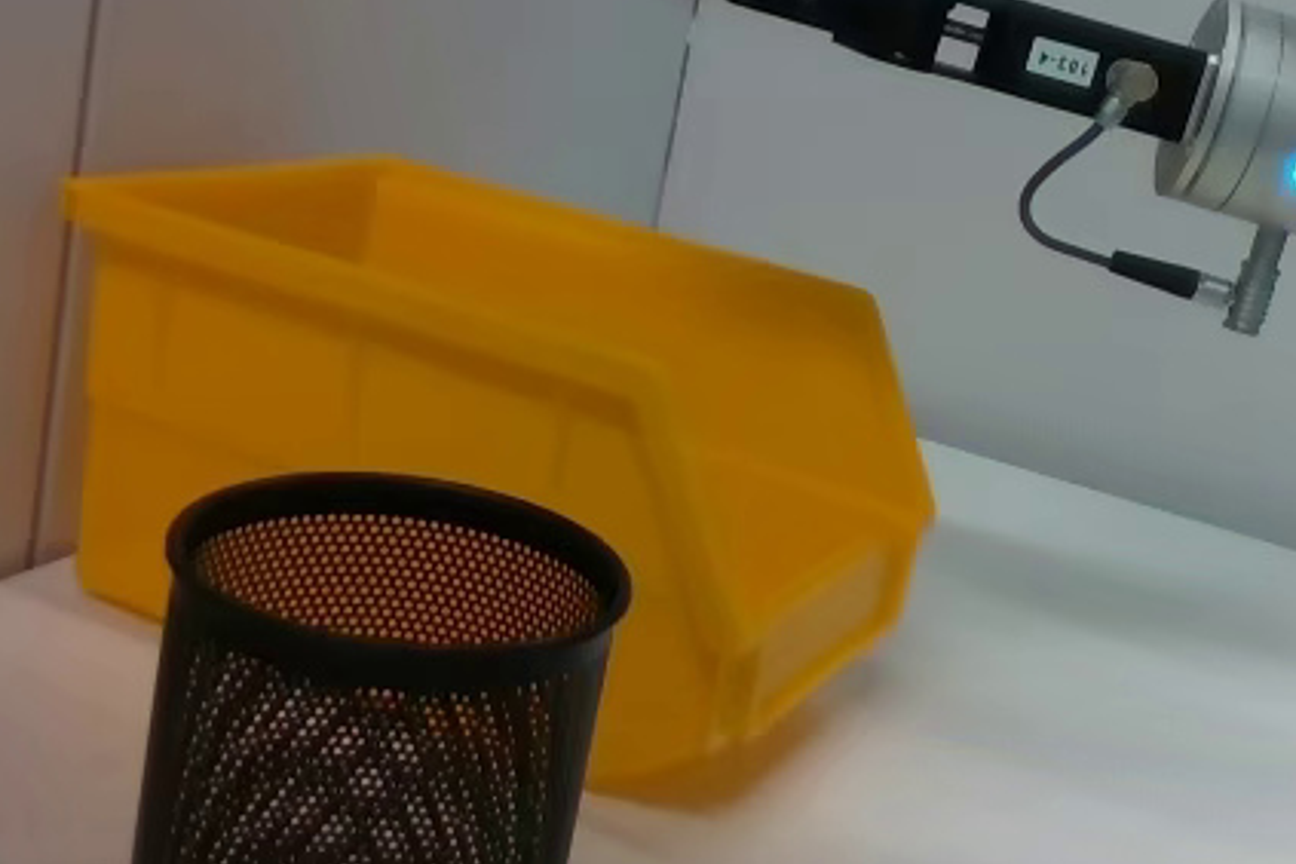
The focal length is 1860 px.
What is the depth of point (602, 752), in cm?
48.1
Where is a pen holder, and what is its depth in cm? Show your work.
Position in the image: (378, 785)
Opposite edges: (149, 739), (584, 789)
Size in pixels = √((584 − 149)² + (789 − 739)²) = 438 px
Real size ≈ 7.7 cm
Distance from the camera = focal length × real size / size in pixels = 1860 × 7.7 / 438 = 32.7 cm
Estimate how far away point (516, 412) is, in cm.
46.7
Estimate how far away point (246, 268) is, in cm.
49.1
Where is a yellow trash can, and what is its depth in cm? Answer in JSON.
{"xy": [504, 360], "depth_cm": 46.5}
